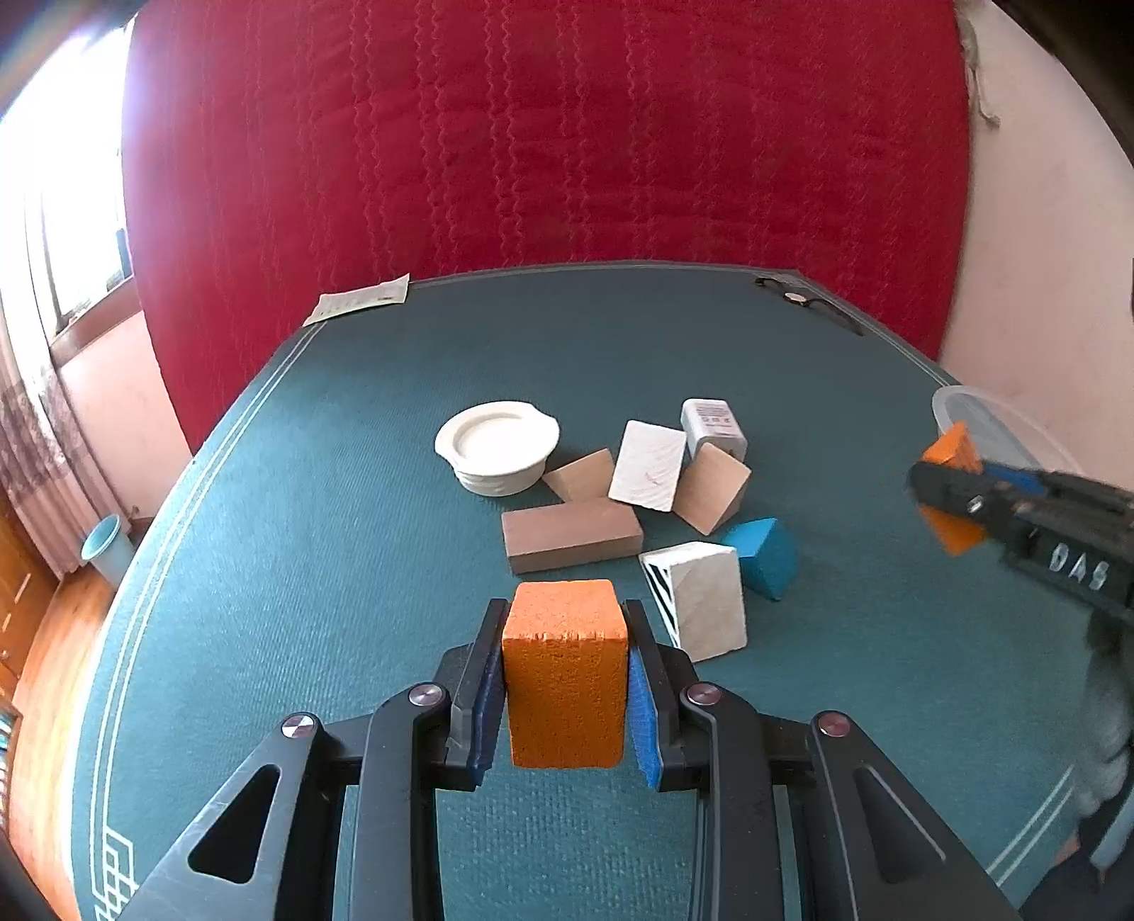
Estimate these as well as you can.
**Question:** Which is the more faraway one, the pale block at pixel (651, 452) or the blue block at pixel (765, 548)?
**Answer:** The pale block.

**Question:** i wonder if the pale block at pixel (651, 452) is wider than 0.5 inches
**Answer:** Yep.

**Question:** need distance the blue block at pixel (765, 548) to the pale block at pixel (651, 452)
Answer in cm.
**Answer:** 7.0 centimetres.

